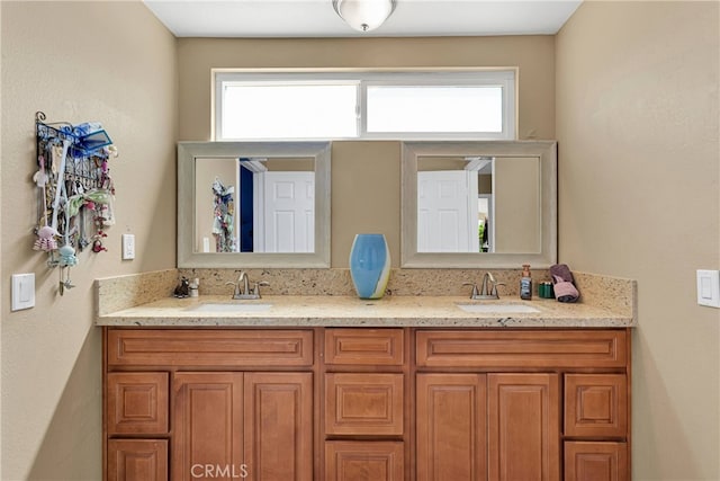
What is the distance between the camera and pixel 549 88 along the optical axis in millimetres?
2332

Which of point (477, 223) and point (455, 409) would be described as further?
point (477, 223)

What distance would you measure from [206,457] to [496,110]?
2.29 m

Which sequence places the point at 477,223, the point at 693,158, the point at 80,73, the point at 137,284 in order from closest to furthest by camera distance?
the point at 693,158 < the point at 80,73 < the point at 137,284 < the point at 477,223

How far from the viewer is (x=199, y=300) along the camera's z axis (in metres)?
2.18

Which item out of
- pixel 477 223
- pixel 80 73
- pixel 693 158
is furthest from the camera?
pixel 477 223

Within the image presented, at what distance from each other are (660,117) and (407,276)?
1331 mm

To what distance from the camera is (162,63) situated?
2191mm

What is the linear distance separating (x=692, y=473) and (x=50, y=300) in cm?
223

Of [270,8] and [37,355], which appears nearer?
[37,355]

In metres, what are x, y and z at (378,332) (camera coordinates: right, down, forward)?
(0.08, 0.38, 1.69)

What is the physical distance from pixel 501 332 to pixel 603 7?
1.50m

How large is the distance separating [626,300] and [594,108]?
34.9 inches

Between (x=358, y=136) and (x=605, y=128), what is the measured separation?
1240 millimetres

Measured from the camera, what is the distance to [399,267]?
7.61 feet

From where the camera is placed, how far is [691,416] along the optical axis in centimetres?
135

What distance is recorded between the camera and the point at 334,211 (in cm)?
234

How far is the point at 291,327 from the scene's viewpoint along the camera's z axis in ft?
5.57

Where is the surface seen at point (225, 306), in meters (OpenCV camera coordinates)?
(-0.69, 0.34, 2.09)

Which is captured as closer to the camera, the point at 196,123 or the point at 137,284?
the point at 137,284

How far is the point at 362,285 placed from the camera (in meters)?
2.14

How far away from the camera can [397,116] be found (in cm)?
239

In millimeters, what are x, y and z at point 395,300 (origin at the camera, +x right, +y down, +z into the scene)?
(187, 314, 2164)
